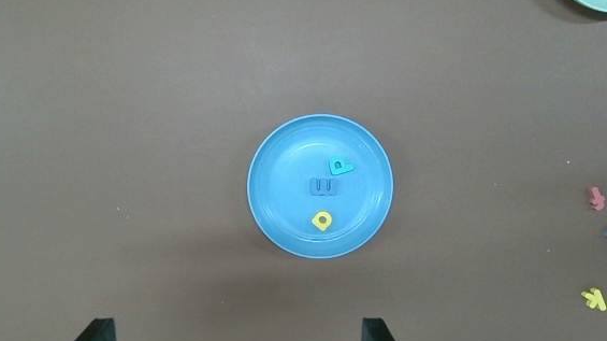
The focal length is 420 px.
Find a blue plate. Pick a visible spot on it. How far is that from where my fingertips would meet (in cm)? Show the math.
Where the fingertips would meet: pixel (240, 328), depth: about 16.4 cm
Blue plate: pixel (319, 187), depth: about 57.9 cm
Forward = object depth - fingertip depth = 57.9 - 16.4 = 41.5 cm
Right of the fingertips: about 8.4 cm
Down from the fingertips: about -3.8 cm
Total distance = sqrt(forward^2 + right^2 + down^2) = sqrt(41.5^2 + 8.4^2 + (-3.8)^2) = 42.5 cm
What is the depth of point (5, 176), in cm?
59.1
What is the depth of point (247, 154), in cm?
58.4
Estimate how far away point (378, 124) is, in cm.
57.9
